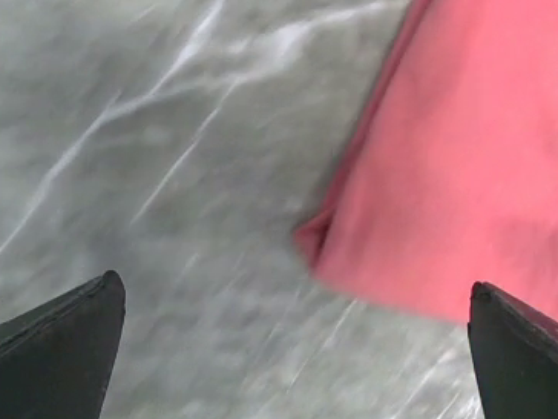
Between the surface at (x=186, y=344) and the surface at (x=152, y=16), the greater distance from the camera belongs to the surface at (x=186, y=344).
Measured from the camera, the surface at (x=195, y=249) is 220 millimeters away.
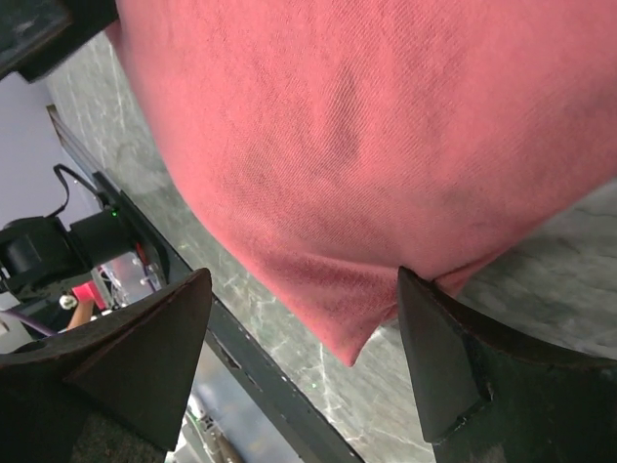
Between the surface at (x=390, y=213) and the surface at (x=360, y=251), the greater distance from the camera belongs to the surface at (x=360, y=251).
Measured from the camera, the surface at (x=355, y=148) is 106 millimeters away.
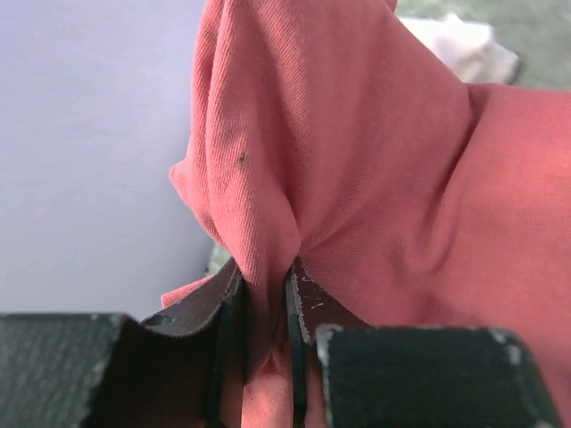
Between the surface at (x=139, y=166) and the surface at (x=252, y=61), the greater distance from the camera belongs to the surface at (x=139, y=166).
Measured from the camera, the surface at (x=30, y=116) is 315 millimeters away.
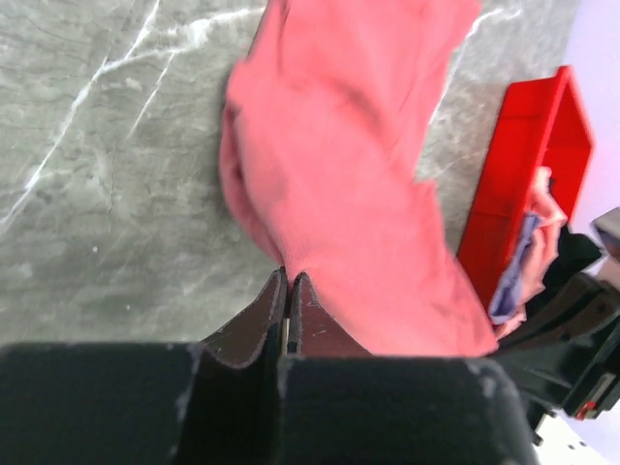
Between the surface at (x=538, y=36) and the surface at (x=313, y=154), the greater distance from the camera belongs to the surface at (x=538, y=36).
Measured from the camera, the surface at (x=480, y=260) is 528 millimeters away.
